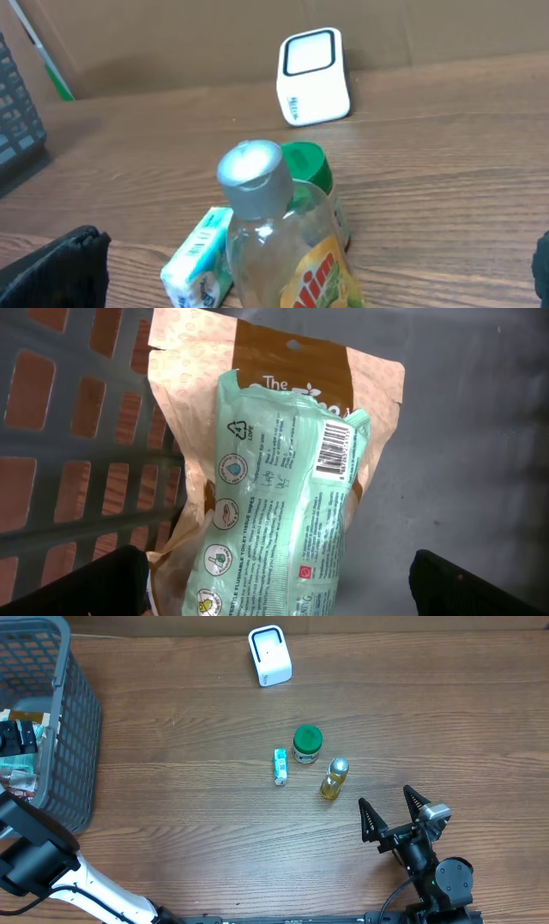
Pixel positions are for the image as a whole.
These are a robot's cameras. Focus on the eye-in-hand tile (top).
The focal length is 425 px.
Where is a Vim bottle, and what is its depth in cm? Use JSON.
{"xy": [291, 242], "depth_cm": 19.0}
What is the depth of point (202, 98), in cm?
75.0
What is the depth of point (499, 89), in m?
0.51
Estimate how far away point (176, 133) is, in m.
0.64
